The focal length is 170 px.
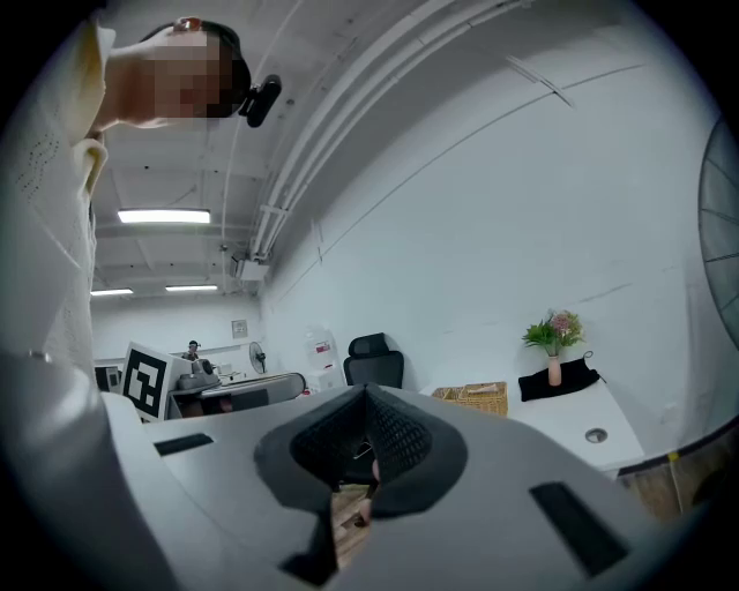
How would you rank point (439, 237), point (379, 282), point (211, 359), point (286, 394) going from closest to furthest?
1. point (286, 394)
2. point (439, 237)
3. point (379, 282)
4. point (211, 359)

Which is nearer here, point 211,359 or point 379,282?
point 379,282

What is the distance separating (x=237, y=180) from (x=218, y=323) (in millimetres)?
4069

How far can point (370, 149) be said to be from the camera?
4.520 ft

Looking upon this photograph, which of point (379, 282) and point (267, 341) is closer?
point (379, 282)

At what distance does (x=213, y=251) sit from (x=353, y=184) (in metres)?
3.411

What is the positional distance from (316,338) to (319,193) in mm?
1834

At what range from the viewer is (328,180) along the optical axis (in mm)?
1886

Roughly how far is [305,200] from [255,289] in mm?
3698

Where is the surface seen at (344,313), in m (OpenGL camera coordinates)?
(-0.246, -0.156, -1.704)

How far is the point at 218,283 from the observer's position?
12.451 ft

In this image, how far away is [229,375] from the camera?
3215 mm

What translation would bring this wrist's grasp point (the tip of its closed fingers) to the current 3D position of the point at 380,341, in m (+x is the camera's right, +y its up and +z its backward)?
(0.089, -0.278, -1.196)

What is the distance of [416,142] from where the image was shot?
3.395 ft

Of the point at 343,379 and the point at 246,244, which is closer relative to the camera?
the point at 343,379

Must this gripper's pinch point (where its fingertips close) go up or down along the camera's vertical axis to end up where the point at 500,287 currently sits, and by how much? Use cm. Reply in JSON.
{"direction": "up", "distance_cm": 10.2}

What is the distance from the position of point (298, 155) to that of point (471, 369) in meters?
2.075

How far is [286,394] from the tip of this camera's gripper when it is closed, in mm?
106

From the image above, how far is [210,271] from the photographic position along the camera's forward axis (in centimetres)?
334.8

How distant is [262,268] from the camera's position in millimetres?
3227

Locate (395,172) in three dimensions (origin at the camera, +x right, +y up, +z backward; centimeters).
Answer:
(20.3, 98.4, -119.3)

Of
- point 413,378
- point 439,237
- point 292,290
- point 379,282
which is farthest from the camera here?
point 292,290

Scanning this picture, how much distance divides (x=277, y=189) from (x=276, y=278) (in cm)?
224.0

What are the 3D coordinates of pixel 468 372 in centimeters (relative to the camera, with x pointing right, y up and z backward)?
(56.3, -42.7, -87.7)

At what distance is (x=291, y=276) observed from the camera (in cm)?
272.9

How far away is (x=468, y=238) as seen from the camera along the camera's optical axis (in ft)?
2.856

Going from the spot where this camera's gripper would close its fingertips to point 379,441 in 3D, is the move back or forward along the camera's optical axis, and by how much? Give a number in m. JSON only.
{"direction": "back", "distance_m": 0.018}
